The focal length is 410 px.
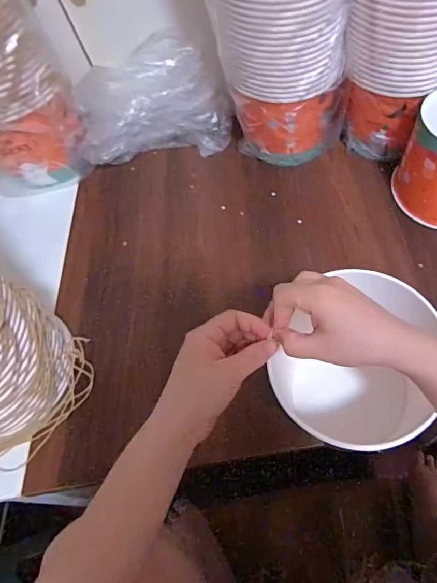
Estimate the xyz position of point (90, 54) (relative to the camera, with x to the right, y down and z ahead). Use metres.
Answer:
(-0.188, -0.376, 0.677)

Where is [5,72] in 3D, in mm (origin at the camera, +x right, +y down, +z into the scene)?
(-252, -277, 561)

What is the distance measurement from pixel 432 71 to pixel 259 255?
0.34 metres

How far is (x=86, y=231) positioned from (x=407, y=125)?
501mm

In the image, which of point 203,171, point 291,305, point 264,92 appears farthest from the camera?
point 203,171

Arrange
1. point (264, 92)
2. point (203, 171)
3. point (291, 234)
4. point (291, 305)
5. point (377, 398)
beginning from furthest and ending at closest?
point (203, 171) → point (291, 234) → point (264, 92) → point (377, 398) → point (291, 305)

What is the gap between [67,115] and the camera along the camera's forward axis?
65.8cm

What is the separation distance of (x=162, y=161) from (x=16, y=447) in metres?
0.46

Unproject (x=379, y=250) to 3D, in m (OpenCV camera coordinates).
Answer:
(0.230, -0.060, 0.537)

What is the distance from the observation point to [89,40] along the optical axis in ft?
2.17

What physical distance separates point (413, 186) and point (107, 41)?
511 millimetres

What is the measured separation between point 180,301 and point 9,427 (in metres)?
0.22

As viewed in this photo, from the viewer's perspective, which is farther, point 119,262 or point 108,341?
point 119,262

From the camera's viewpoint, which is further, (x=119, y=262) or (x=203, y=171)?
(x=203, y=171)

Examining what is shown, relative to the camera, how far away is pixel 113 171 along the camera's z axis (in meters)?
0.71

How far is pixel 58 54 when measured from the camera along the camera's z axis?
67.8 centimetres

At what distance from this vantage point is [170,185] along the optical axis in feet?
2.24

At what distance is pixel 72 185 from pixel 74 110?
0.12 meters

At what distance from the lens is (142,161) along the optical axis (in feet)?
2.35

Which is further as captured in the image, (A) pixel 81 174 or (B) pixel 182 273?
(A) pixel 81 174

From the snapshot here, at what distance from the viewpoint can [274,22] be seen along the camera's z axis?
445 mm

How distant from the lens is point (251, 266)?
57.1 centimetres

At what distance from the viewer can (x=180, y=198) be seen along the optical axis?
663mm
